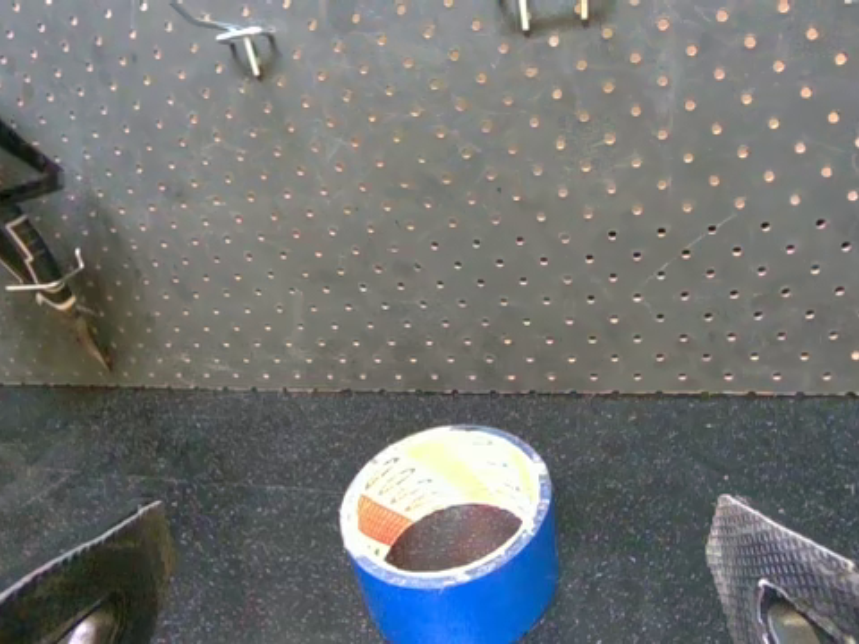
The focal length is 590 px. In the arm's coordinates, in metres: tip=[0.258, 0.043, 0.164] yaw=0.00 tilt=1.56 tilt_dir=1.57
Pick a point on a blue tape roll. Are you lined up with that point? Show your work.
Blue tape roll: at (476, 601)
Spot straight below the gripper: below the image
Gap right in the image ≈ -0.007 m
Gap up in the image ≈ 0.070 m
Image right, in the arm's axes = (cos(yaw), sin(yaw)) = (cos(0.00), sin(0.00)) = (1.000, 0.000)
Image up, in the arm's axes = (-sin(yaw), cos(yaw)) = (0.000, 1.000)
Move = gap right * image right + gap up * image up = -0.007 * (1.000, 0.000) + 0.070 * (0.000, 1.000) = (-0.007, 0.070) m
New position = tip + move = (0.258, 0.043) + (-0.007, 0.070) = (0.251, 0.113) m
Distance to move = sqrt((-0.007)^2 + 0.070^2) = 0.070 m
Lined up (within 0.02 m)? 0.070 >= 0.02, so no
